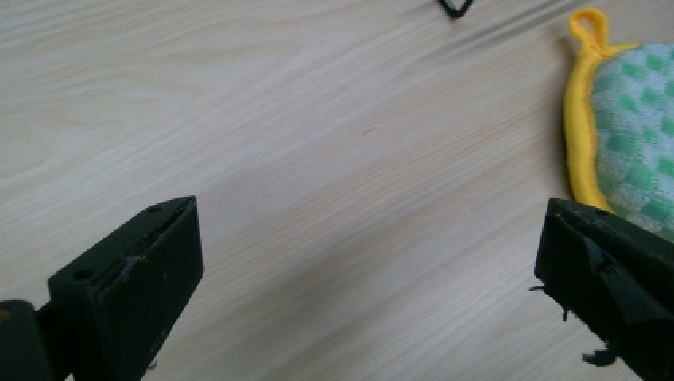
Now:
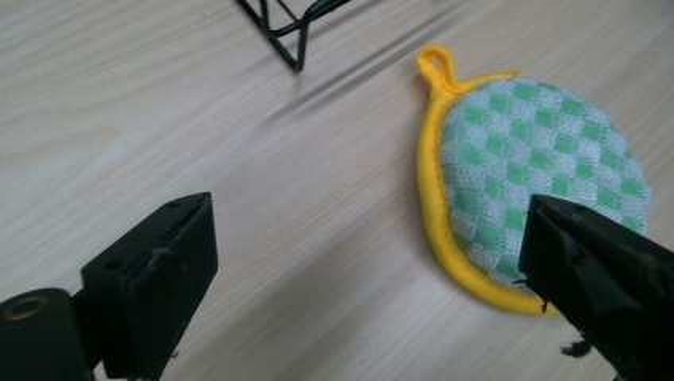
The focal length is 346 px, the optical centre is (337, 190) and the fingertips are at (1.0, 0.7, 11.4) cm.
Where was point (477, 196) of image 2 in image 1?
[634, 138]
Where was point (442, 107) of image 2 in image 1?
[592, 64]
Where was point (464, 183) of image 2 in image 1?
[621, 126]
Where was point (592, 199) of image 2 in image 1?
out of view
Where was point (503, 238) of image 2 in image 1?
[655, 180]
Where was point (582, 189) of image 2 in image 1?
out of view
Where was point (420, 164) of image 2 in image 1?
[568, 111]
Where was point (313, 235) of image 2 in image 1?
[463, 161]
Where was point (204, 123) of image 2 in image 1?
[373, 50]
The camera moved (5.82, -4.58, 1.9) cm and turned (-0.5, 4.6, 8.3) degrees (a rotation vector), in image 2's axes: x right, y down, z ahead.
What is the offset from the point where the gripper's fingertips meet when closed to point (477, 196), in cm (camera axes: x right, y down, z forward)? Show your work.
Same point in image 1: (634, 138)
Lens distortion: small
With the camera's turn undone = (634, 138) rotated by (0.5, -4.6, -8.3) degrees = (579, 100)
Parallax in x = 579 − 477 = 102 px
Pixels from centre = 579 − 337 = 242 px
Depth = (focal length × move right − pixels from centre × move ahead) / parallax = (346 × 5.82 − 242 × 1.9) / 102 = (2013.72 − 459.8) / 102 = 1553.92 / 102 = 15.2 cm
Right of the camera = (x − centre x) × depth / focal length = (477 − 337) × 15.2 / 346 = 6.2 cm
Down from the camera = (y − centre y) × depth / focal length = (196 − 190) × 15.2 / 346 = 0.3 cm
Offset = (right, down, depth) − fingertips = (6.2, 0.3, 15.2) − (1.0, 0.7, 11.4) = (5.2, -0.4, 3.8) cm
Would the fingertips close on that exact spot? no
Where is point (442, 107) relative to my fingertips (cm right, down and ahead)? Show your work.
Same point in image 1: (592, 64)
Lens distortion: small
With the camera's turn undone = (592, 64) rotated by (0.5, -4.6, -8.3) degrees = (533, 35)
Parallax in x = 533 − 442 = 91 px
Pixels from centre = 533 − 337 = 196 px
Depth = (focal length × move right − pixels from centre × move ahead) / parallax = (346 × 5.82 − 196 × 1.9) / 91 = (2013.72 − 372.4) / 91 = 1641.32 / 91 = 18.0 cm
Right of the camera = (x − centre x) × depth / focal length = (442 − 337) × 18.0 / 346 = 5.5 cm
Down from the camera = (y − centre y) × depth / focal length = (107 − 190) × 18.0 / 346 = -4.3 cm
Offset = (right, down, depth) − fingertips = (5.5, -4.3, 18.0) − (1.0, 0.7, 11.4) = (4.5, -5.0, 6.6) cm
Would the fingertips close on that exact spot? no
